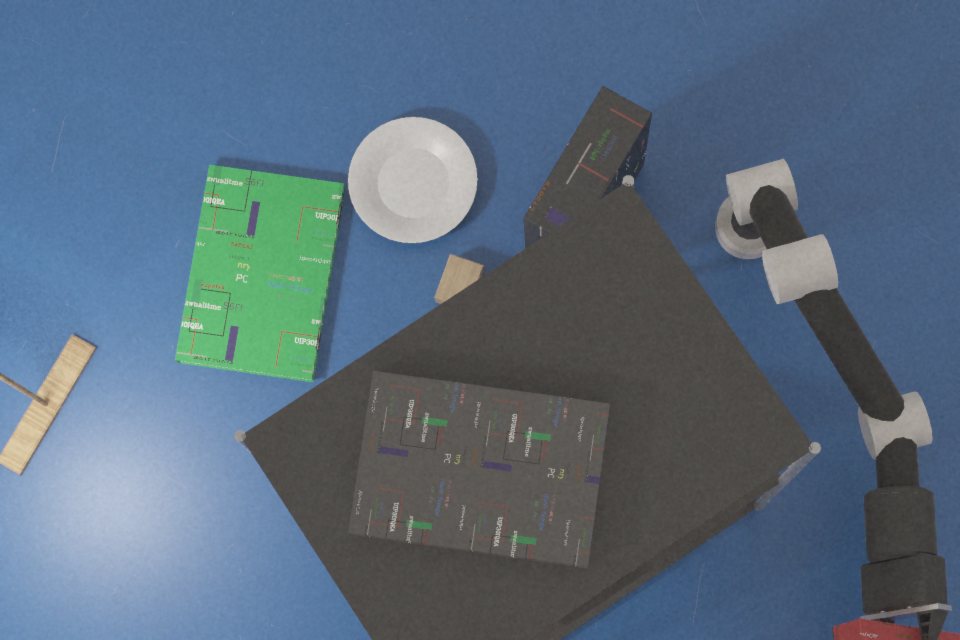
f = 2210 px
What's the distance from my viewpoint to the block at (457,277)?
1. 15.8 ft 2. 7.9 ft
2.
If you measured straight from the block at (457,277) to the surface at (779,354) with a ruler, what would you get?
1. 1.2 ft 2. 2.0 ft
1.
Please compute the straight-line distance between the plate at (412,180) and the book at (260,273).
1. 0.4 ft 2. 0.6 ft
2.
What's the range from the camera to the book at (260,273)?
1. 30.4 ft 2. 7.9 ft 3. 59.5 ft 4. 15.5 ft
2.
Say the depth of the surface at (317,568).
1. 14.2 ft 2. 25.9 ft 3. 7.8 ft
3.
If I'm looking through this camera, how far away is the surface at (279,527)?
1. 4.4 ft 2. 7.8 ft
2.
